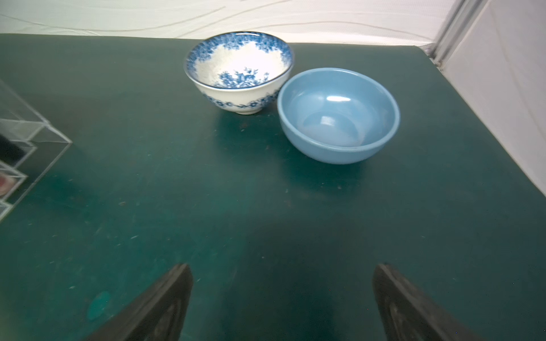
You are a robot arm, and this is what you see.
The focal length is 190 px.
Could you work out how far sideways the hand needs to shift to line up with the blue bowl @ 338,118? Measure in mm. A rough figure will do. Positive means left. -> -71
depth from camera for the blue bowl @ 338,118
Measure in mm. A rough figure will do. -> 235
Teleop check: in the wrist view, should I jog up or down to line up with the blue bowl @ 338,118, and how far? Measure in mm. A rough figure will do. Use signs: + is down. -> -32
